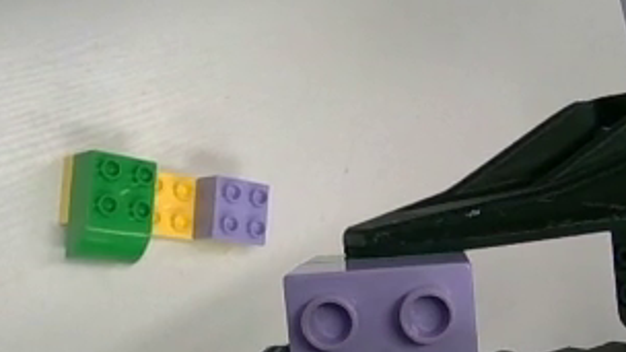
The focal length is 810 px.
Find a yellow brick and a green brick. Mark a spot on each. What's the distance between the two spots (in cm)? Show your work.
Yellow brick: at (171, 210), depth ≈ 39.6 cm
Green brick: at (114, 190), depth ≈ 35.4 cm
Offset in the image plane ≈ 1.4 cm
Depth offset = 39.6 − 35.4 = 4.2 cm
Distance = √(offset in the image plane² + depth offset²) = √(1.4² + 4.2²) = 4.4 cm
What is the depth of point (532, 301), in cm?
62.6
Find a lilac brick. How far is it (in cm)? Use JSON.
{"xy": [384, 330], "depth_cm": 14.0}
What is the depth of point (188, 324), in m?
0.412
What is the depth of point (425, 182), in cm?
54.1
